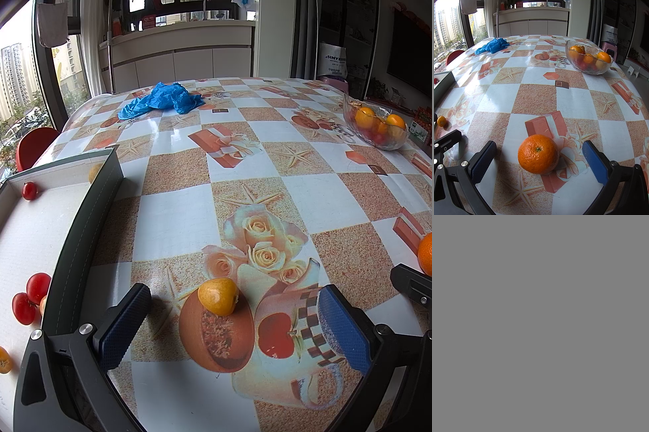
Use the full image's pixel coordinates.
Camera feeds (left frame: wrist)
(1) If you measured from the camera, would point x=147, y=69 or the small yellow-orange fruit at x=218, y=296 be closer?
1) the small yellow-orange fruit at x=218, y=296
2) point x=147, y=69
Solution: 1
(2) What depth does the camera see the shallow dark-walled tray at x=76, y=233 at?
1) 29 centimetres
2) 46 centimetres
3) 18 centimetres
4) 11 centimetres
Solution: 4
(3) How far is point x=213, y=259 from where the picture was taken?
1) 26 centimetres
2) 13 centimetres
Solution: 2
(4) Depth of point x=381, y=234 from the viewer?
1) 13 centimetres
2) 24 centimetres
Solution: 1
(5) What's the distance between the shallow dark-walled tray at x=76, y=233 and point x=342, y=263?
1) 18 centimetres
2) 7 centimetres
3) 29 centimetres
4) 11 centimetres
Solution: 1
